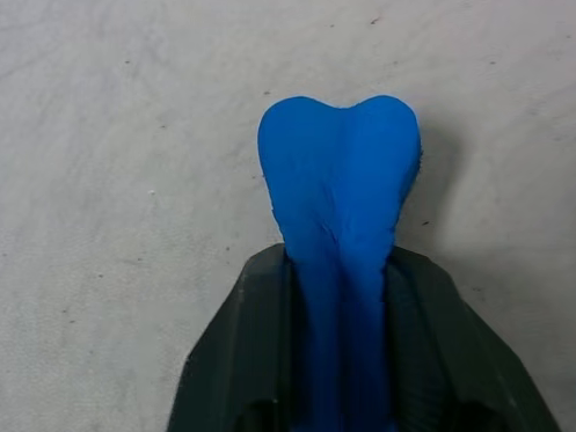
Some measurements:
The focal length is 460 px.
what is distance of the blue eraser @ x=342, y=211 to the camera
A rough figure will do.
Maybe 9 cm.

Along the optical axis, what's the offset from the spot at x=16, y=255 to the spot at x=0, y=24? A rough figure will do.
Close to 2 cm.

What is the distance between the camera and the spot at x=147, y=247? A rough figure will do.
Estimated at 12 cm.

What's the camera depth reading for the spot at x=361, y=294? A rough figure will do.
Its depth is about 8 cm.

Estimate the real-world distance between the spot at x=147, y=247 and the blue eraser @ x=342, y=211. A rough figure will do.
Somewhere around 6 cm.

